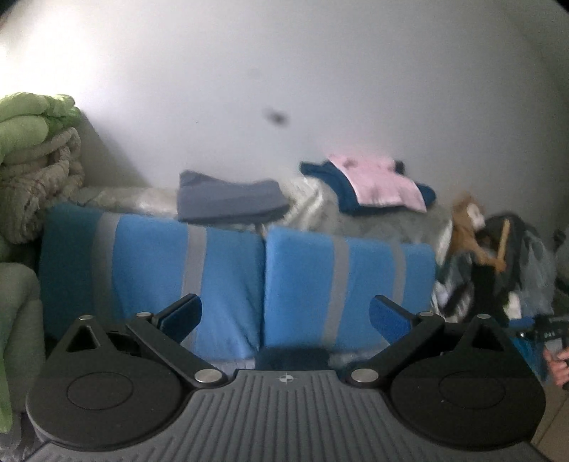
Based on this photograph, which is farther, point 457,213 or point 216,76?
point 457,213

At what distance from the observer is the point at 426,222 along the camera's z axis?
2.610 feet

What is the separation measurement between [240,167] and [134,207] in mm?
343

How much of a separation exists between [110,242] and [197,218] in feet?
0.715

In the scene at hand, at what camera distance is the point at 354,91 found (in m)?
0.750

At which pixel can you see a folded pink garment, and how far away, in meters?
(381, 185), 0.701 meters

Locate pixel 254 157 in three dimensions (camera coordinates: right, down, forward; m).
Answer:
(-0.095, -0.241, 0.772)

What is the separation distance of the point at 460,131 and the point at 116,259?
1255mm

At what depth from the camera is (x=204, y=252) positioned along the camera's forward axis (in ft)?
1.770

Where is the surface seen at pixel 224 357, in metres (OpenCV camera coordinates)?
(-0.148, 0.293, 0.575)

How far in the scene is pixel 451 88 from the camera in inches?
30.88

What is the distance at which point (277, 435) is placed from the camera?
4.3 cm

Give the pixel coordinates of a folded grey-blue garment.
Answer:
(228,201)

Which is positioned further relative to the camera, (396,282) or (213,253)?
(396,282)

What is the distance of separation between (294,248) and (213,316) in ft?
0.816

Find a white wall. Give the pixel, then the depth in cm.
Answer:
(285, 71), 68.5 cm

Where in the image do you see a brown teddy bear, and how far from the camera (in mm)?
(469,227), 867 mm

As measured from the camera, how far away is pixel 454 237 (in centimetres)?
86.4

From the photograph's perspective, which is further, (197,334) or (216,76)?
(216,76)

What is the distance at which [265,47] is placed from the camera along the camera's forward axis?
637 millimetres

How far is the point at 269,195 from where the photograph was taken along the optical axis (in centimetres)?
70.3
